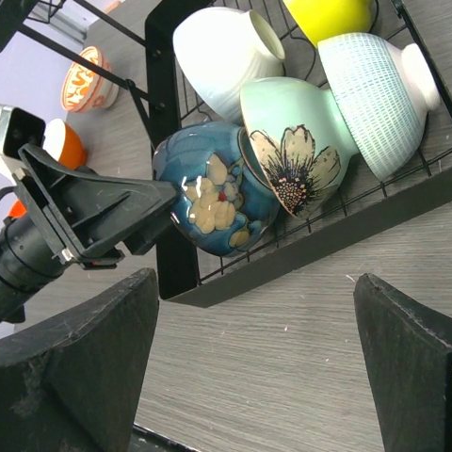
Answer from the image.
Q: can u tell if the white bowl located at (228, 46) is left or right of gripper
A: left
Q: Estimate how far from the lens the white bowl located at (228, 46) is. Report lengths in centimeters. Leave out the unit.
A: 35.3
Q: How far apart sideways are the gripper tips and the lime-yellow bowl located at (328, 19), and in what direction in centimeters? Leave out the unit. Count right as positive.
A: +5.5
